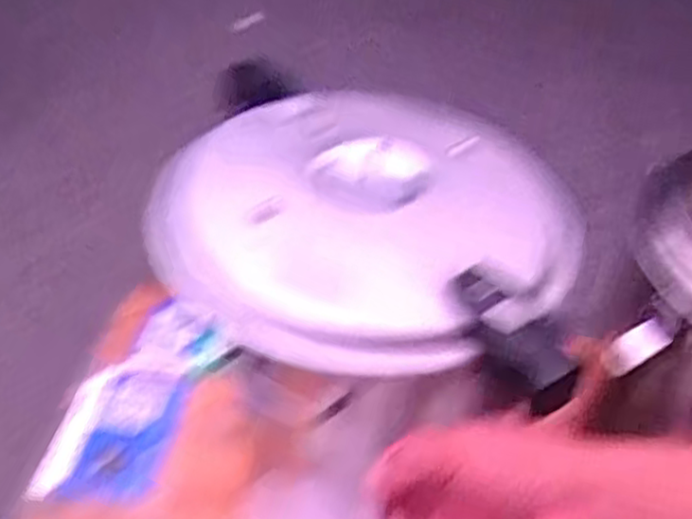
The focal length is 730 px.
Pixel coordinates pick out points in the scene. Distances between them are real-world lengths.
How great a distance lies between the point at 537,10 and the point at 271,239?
27.1cm

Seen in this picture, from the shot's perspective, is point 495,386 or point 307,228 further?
point 307,228

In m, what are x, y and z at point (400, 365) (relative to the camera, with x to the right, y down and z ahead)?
(0.038, 0.073, 0.500)

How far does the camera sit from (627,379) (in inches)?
22.53

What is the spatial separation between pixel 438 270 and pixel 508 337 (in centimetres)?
9.4

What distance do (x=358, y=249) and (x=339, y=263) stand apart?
0.062 ft

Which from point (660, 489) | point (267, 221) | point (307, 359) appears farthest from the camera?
point (267, 221)

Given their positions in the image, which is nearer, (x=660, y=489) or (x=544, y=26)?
(x=660, y=489)

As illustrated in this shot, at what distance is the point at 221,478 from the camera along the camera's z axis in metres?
0.791

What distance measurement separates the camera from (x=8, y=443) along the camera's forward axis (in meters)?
1.810

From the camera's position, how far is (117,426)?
840mm

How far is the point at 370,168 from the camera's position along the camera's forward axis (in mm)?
598

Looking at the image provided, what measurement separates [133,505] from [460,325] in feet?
1.472

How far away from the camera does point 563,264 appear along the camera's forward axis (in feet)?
1.764

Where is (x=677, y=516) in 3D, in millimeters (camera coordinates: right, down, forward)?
(170, 132, 371)

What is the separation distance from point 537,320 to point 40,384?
1.597 metres

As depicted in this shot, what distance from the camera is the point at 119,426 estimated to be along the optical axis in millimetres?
840

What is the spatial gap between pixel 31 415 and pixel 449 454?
1670 mm

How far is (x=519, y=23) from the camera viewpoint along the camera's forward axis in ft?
1.930

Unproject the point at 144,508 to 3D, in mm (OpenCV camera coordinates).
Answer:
(-210, 259, 758)

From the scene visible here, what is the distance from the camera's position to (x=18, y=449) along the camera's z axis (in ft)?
5.960

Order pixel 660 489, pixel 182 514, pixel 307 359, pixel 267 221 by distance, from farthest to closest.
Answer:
1. pixel 182 514
2. pixel 267 221
3. pixel 307 359
4. pixel 660 489

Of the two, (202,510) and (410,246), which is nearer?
(410,246)
